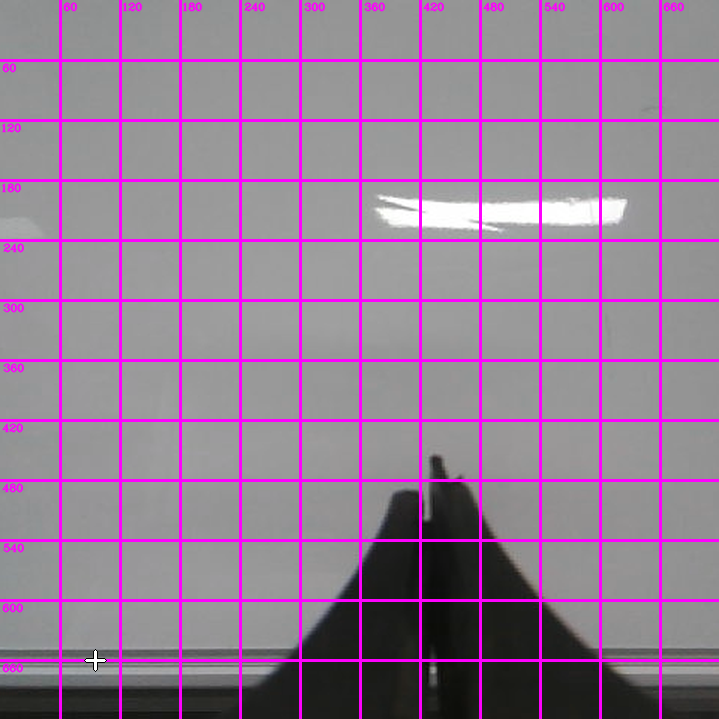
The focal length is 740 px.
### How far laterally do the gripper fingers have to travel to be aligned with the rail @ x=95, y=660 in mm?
left 161 mm

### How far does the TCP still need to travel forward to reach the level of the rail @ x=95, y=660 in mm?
approximately 182 mm

